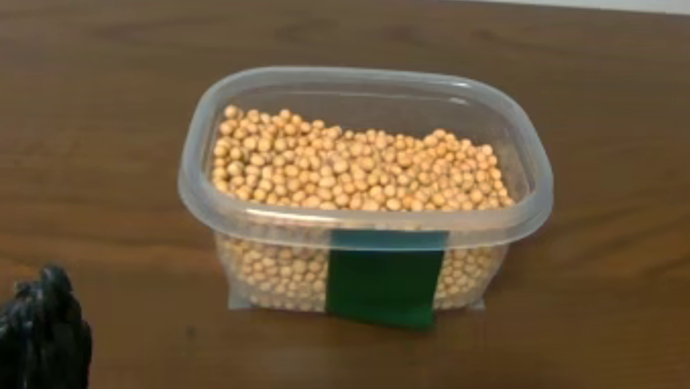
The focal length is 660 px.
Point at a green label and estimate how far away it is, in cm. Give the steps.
Pixel: (379, 286)
Opposite edges: (331, 272), (438, 281)
Apparent size = sqrt((438 - 331)^2 + (281 - 272)^2) = 107 px
Actual size: about 4.6 cm
Depth = focal length * actual size / apparent size = 660 * 4.6 / 107 = 28.4 cm
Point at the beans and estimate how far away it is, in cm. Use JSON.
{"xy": [361, 170], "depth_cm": 30.9}
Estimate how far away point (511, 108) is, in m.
0.339
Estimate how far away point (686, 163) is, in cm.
44.2
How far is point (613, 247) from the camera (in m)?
0.361
